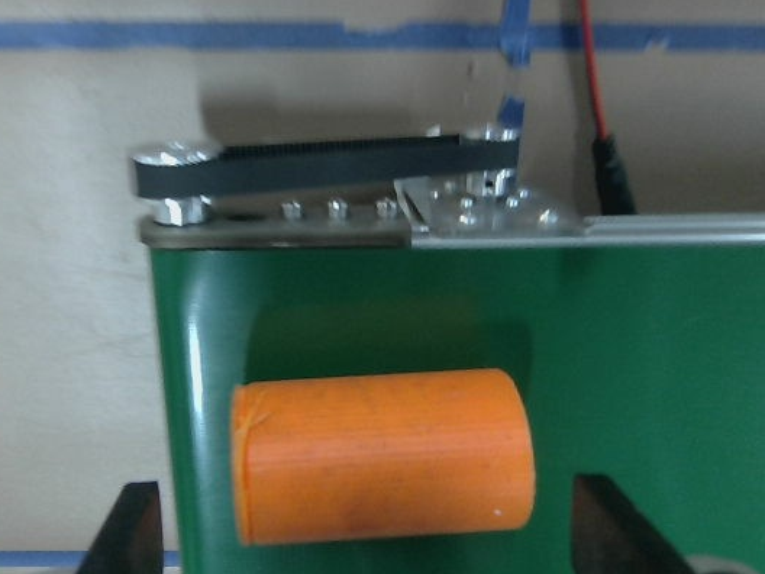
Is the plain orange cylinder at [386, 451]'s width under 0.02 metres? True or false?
false

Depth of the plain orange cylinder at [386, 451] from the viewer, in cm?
~18.6 centimetres

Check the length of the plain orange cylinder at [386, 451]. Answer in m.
~0.083 metres

